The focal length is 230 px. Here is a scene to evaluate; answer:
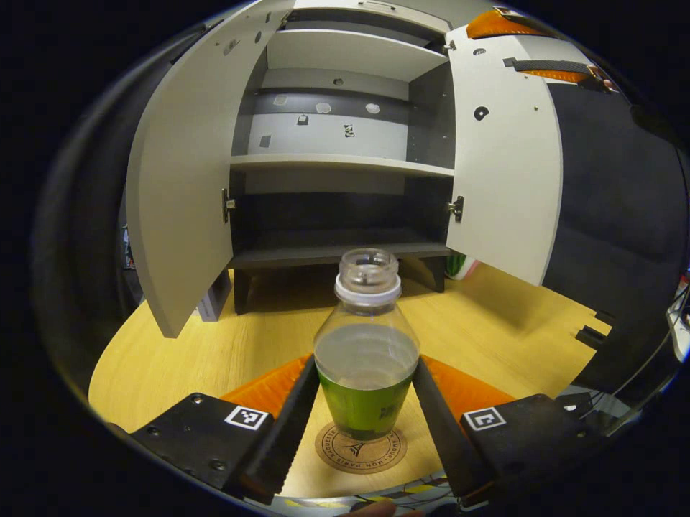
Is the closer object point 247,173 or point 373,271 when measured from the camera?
point 373,271

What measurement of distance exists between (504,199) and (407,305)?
1.011ft

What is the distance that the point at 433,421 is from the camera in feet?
0.256

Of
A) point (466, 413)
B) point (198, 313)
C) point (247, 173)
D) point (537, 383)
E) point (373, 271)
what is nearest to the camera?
point (466, 413)

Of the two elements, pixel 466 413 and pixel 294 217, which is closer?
pixel 466 413

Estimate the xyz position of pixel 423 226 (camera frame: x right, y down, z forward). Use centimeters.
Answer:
(20.5, -9.6, 57.1)

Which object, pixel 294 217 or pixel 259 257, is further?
pixel 294 217

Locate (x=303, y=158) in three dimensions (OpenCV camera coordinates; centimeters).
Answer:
(-7.4, -19.3, 35.5)

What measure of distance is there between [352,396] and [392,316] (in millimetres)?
57

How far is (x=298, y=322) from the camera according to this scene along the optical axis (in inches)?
15.46

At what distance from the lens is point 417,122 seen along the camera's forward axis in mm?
552

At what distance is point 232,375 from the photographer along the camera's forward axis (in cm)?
24.8

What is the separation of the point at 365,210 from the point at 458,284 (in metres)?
0.358

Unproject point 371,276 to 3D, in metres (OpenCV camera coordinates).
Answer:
(0.012, 0.010, 0.107)

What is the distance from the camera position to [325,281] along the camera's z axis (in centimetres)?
55.4

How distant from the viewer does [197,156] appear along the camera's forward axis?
0.177 m

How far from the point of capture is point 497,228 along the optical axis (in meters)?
0.332

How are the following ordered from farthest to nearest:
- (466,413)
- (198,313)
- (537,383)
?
(198,313) → (537,383) → (466,413)

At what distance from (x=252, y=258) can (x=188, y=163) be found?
228 mm

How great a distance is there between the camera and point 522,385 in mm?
211

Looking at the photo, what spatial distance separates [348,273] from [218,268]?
238mm

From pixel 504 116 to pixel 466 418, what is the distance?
476 millimetres

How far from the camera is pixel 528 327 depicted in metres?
0.349
